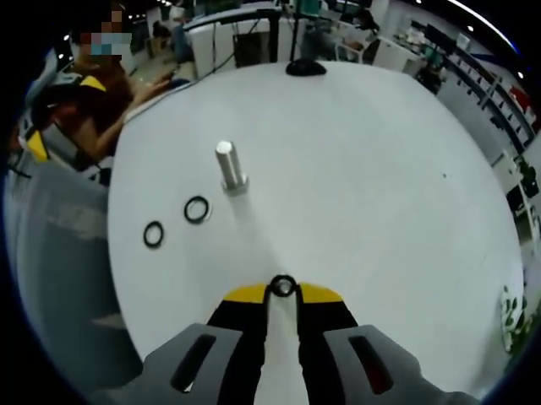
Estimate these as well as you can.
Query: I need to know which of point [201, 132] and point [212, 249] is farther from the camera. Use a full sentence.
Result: Measured from the camera, the farther of point [201, 132] and point [212, 249] is point [201, 132].
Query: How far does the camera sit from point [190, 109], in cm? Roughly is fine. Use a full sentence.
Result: The picture puts point [190, 109] at a depth of 29cm.
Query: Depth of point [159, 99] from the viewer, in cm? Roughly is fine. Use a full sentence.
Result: Measured from the camera, point [159, 99] is 31cm away.
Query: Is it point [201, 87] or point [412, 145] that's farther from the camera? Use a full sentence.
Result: Out of point [201, 87] and point [412, 145], the one further from the camera is point [201, 87].
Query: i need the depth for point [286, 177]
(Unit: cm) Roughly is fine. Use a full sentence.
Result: In camera coordinates, point [286, 177] has a depth of 22cm.
